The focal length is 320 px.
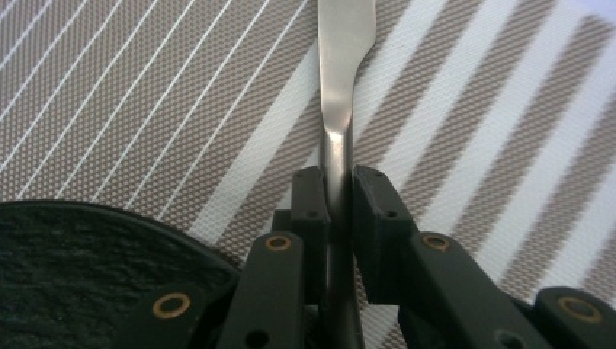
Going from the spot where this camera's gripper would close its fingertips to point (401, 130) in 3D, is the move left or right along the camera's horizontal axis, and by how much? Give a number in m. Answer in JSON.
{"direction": "right", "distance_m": 0.026}

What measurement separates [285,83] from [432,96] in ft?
0.179

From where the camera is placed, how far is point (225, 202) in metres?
0.115

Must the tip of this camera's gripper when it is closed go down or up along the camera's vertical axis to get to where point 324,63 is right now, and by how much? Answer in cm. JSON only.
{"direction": "up", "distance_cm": 4.0}

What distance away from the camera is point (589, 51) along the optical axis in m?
0.116

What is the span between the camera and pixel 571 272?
10.9 centimetres

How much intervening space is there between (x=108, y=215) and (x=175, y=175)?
29 millimetres

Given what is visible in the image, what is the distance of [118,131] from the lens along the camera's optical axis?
11.9 centimetres

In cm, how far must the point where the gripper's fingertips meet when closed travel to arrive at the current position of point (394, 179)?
2.3

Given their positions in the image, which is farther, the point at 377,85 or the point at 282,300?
the point at 377,85

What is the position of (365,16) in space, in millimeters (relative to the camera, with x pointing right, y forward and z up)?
(18, 97, 49)

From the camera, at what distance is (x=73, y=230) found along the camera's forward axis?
0.094 metres

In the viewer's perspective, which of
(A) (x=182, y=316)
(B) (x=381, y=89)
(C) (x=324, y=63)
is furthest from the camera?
(B) (x=381, y=89)

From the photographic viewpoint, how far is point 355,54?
96 millimetres

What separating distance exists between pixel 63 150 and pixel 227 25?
0.079 meters

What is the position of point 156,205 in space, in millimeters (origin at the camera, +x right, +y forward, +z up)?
(-56, 116, -12)

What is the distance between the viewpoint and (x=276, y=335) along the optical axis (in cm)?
4.7

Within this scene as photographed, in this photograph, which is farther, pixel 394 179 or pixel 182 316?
pixel 394 179

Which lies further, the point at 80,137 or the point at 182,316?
the point at 80,137

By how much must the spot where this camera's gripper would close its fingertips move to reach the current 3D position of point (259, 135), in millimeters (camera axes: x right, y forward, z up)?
(-27, 4, 21)

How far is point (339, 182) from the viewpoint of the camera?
0.306ft

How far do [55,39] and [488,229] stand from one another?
17.9 cm

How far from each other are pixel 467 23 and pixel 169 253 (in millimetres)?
131

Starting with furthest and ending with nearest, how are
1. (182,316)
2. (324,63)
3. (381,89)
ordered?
(381,89) → (324,63) → (182,316)

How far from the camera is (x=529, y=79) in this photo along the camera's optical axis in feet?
0.379

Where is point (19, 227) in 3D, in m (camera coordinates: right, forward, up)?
(-0.087, 0.095, -0.016)

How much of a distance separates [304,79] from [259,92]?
0.058 ft
